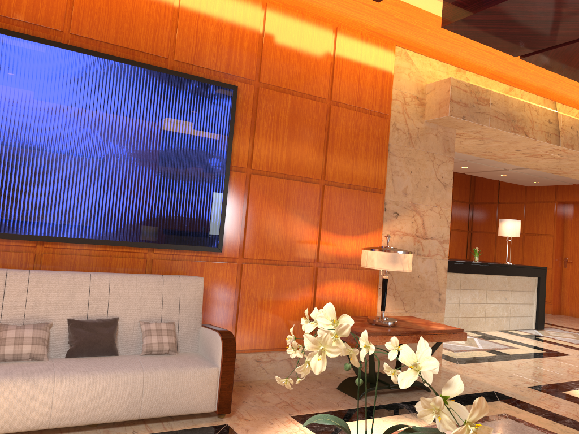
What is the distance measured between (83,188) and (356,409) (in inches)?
107

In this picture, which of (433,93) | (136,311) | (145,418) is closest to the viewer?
(145,418)

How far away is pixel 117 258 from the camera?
3888 mm

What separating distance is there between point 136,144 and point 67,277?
3.69 feet

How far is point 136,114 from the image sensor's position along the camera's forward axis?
3.93 meters

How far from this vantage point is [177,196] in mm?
4083

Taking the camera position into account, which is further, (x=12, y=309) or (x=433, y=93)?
(x=433, y=93)

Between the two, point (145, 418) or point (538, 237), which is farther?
point (538, 237)

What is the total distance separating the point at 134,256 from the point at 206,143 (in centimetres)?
110

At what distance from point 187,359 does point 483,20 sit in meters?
3.63

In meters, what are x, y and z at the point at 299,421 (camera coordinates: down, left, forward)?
(1.61, -0.07, 3.61)

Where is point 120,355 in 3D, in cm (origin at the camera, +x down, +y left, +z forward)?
(111, 119, 352)

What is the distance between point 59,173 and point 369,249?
256 centimetres

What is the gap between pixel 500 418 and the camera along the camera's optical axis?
13.3 feet

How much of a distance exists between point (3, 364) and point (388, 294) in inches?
142

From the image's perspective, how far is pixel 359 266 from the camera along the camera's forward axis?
511 centimetres

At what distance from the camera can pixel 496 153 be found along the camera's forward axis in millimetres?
7150

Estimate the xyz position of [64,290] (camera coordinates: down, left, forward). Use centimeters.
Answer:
(64, 154, 343)

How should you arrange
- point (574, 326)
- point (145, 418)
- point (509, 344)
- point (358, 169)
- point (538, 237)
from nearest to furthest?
point (145, 418)
point (358, 169)
point (509, 344)
point (574, 326)
point (538, 237)

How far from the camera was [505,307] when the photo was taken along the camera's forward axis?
874 cm

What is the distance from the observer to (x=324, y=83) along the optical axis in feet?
16.1

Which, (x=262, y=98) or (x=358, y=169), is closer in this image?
(x=262, y=98)

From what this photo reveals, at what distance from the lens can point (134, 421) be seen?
132 inches
